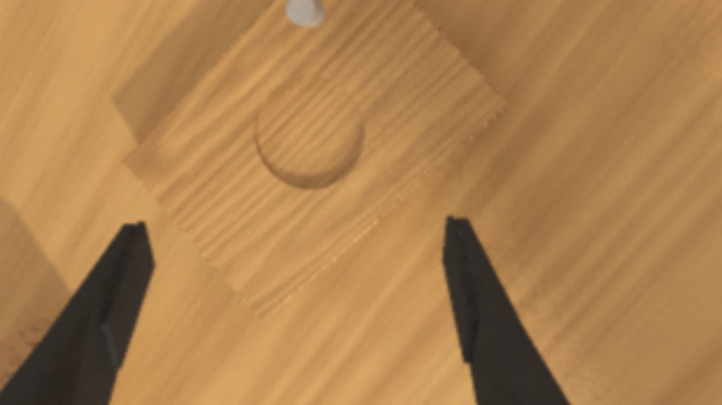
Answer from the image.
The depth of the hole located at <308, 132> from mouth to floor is 0.3cm.
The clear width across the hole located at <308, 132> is 3.7cm.
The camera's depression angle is 73°.
